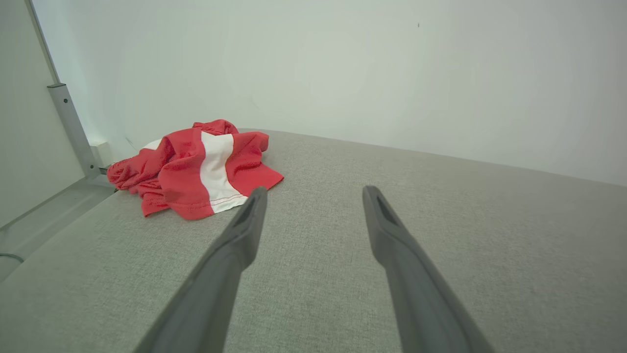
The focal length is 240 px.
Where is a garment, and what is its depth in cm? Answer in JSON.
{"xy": [194, 173], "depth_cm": 27.8}
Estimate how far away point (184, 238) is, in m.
0.25
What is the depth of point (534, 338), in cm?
18.6
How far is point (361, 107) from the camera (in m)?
0.64
